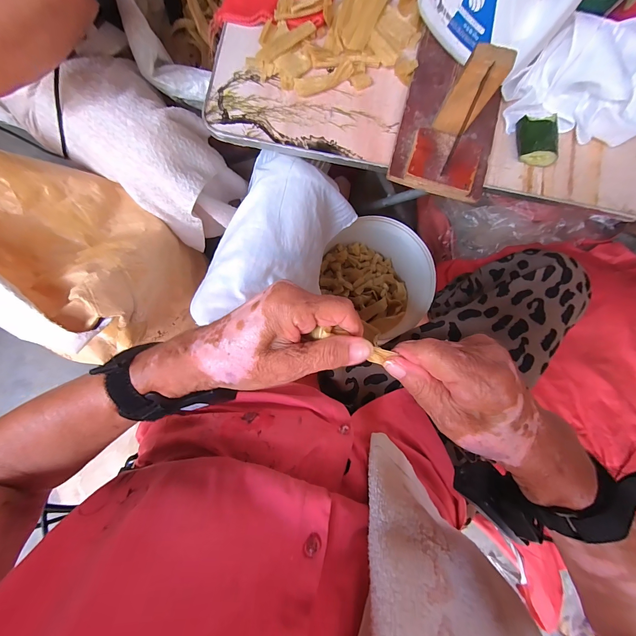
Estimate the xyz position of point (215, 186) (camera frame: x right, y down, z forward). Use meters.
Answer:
(-0.182, -0.235, 0.522)

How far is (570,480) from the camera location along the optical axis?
0.19 meters

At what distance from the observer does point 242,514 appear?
0.21 metres

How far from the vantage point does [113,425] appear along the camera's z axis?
21.9 centimetres

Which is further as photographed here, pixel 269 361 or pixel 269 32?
pixel 269 32

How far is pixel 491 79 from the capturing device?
11.31 inches

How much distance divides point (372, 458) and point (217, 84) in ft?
1.57

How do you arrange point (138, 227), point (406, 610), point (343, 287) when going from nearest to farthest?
point (406, 610), point (138, 227), point (343, 287)

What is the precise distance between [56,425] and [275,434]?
16.4cm

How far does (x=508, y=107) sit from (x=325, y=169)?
1.789ft

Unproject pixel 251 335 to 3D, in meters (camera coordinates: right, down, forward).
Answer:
(-0.041, 0.011, 0.179)

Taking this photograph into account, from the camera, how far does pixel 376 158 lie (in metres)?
0.37

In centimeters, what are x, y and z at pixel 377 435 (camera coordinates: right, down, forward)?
(6.0, 11.9, 29.5)

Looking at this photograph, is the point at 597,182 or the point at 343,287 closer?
the point at 597,182

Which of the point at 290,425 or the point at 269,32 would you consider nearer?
the point at 290,425

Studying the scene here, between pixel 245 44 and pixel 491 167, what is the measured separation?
361mm

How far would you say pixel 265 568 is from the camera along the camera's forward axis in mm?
191

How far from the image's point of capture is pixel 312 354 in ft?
0.60

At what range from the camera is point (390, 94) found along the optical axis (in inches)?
15.21

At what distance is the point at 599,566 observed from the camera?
19.8cm

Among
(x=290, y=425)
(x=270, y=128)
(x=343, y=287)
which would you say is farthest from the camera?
(x=343, y=287)

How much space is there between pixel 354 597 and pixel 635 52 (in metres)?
0.62

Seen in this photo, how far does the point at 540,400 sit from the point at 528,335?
369 mm
